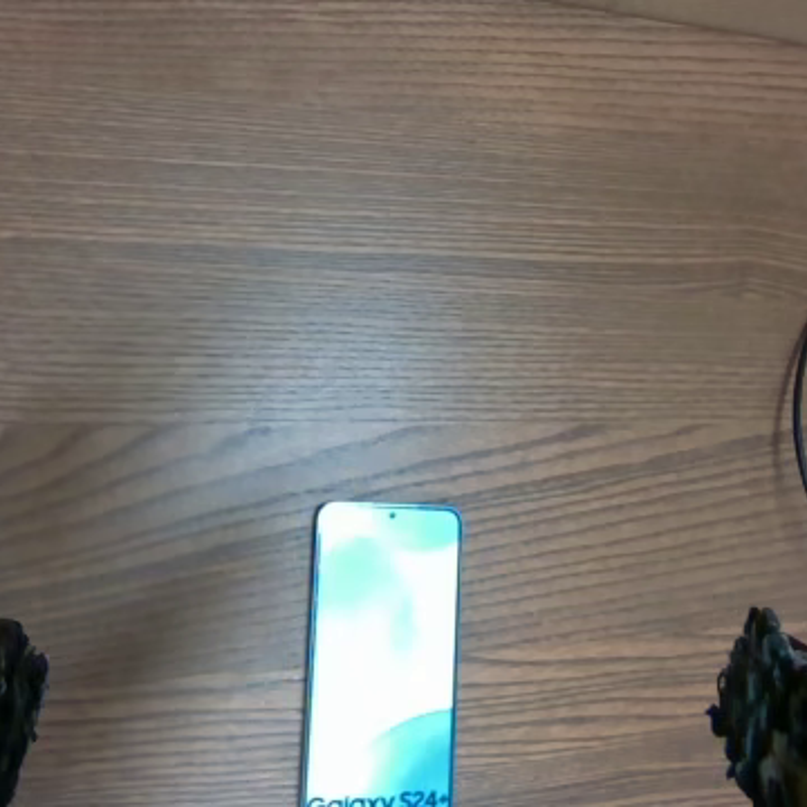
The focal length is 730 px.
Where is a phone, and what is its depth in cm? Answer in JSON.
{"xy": [386, 545], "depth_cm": 36.5}
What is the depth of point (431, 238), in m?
0.401
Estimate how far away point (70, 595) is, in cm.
33.4
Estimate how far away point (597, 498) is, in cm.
40.9
